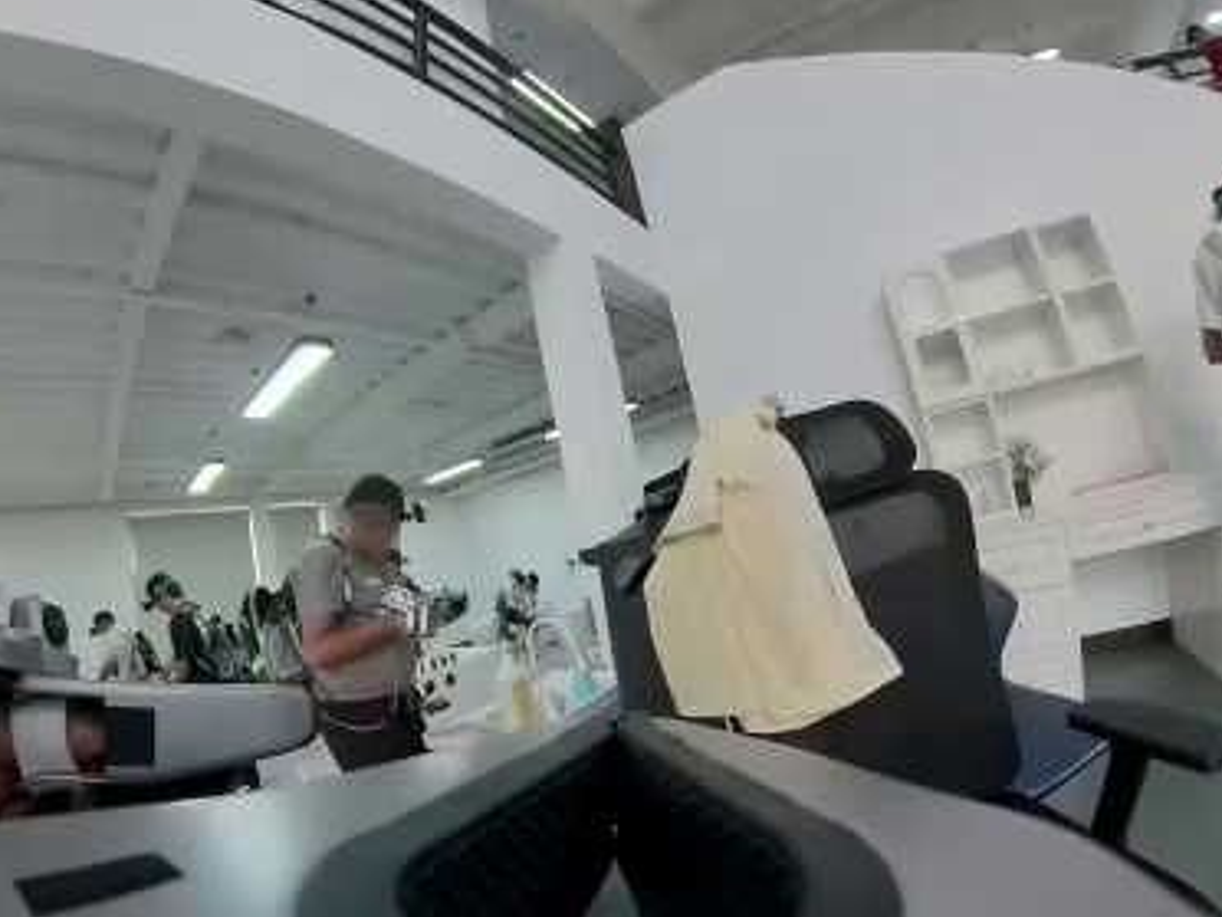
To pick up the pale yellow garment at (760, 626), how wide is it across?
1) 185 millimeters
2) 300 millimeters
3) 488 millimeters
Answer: 2
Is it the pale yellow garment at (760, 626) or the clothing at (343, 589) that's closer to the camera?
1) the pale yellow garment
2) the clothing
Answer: 1
